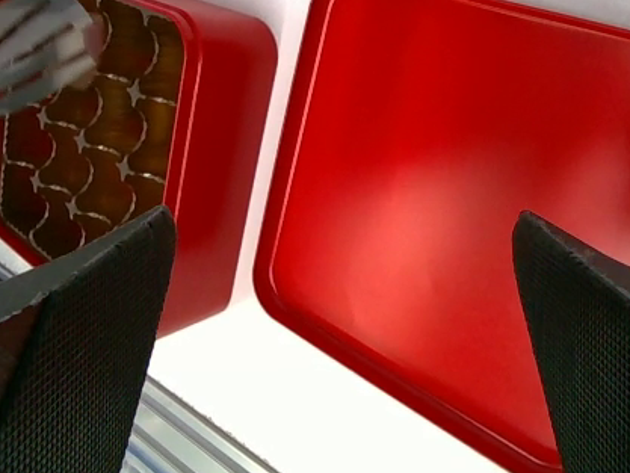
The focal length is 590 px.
Which direction of camera yaw, left or right, would bring the red lid @ (449,112) closer to the middle of the image? Answer in JSON.
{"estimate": "right"}
Poking the red lid @ (449,112) so it moves away from the image's vertical centre line: left or right side? Answer in JSON.
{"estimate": "left"}
